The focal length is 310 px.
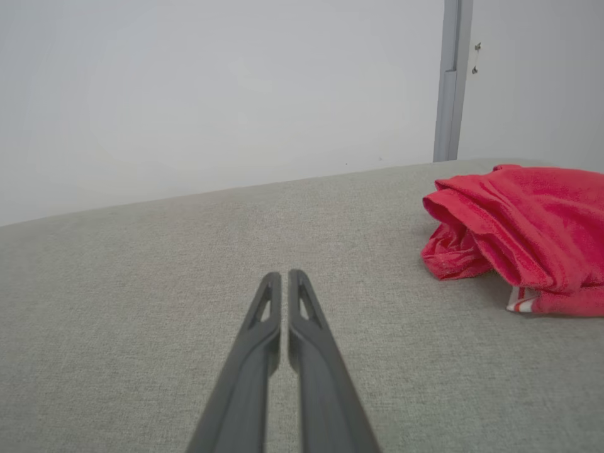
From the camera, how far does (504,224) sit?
228 mm

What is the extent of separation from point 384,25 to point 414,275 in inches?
17.94

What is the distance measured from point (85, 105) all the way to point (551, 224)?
0.714 metres

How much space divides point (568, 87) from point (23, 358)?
913 mm

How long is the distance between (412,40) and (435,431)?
563mm

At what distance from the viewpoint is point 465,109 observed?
63.3 cm

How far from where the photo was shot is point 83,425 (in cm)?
18.5

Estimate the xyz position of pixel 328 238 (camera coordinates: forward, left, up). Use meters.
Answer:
(0.304, -0.026, -0.012)

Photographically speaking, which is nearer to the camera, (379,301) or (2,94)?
(379,301)

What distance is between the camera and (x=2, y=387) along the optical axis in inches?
8.28

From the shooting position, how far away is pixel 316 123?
59.0 centimetres

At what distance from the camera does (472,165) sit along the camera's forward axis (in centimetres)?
44.0

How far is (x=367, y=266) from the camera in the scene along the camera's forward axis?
0.266 metres

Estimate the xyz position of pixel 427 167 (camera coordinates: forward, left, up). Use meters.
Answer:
(0.446, -0.174, 0.082)

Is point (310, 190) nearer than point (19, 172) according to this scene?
Yes

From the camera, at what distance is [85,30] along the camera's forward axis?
494mm

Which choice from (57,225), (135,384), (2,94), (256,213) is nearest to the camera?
(135,384)

